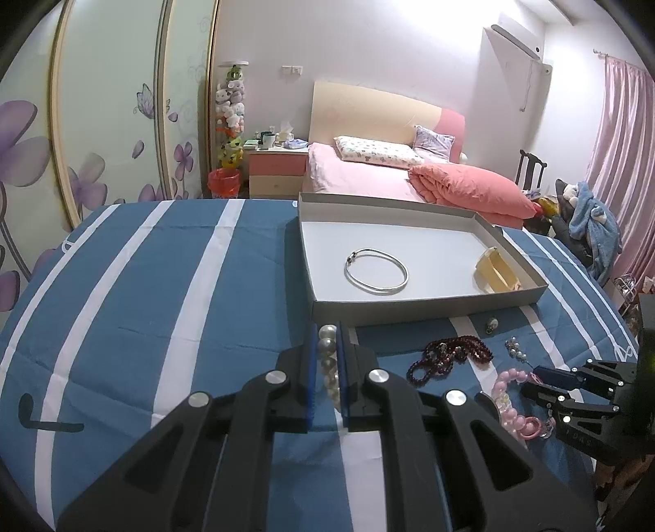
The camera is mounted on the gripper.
Tell me: point [276, 164] or point [349, 201], which is nearer the camera? Answer: point [349, 201]
Which is the more distant of point [487, 100] and point [312, 174]? Answer: point [487, 100]
Distance between point [349, 201] and point [286, 84] please Answer: 192 cm
